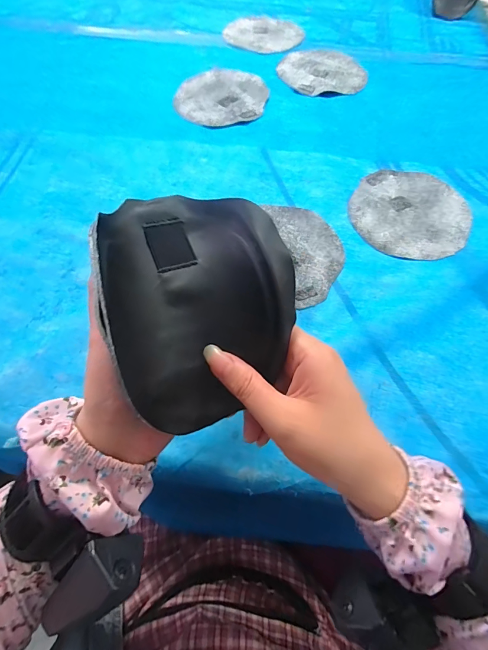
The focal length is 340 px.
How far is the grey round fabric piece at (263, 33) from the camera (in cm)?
64.7
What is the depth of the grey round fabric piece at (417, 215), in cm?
43.6
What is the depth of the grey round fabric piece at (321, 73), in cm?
58.6
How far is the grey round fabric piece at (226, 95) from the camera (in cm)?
55.3
